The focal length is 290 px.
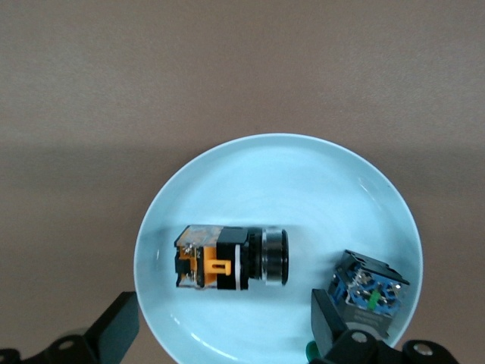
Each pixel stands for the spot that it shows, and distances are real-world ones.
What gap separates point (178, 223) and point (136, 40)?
0.397 ft

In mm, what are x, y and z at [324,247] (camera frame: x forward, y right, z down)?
(202, 55, 43)

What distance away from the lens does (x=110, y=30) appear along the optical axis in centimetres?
18.2

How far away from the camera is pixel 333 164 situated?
0.611ft

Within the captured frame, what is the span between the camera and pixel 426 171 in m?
0.19

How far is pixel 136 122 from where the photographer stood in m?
0.19

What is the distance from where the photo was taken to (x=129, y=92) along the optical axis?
18.9 centimetres

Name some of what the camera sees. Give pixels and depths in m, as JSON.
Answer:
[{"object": "switch", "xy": [228, 258], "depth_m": 0.172}]

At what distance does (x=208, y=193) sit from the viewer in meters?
0.20

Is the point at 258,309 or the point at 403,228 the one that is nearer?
the point at 403,228

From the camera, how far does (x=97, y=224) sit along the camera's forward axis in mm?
207

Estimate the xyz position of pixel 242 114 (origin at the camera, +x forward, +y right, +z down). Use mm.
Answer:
(189, -1, -45)

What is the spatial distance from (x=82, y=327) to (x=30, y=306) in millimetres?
42

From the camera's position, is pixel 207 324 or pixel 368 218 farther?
pixel 207 324

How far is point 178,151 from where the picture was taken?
19.6cm

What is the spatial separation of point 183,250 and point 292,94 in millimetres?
117

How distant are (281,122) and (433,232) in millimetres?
129
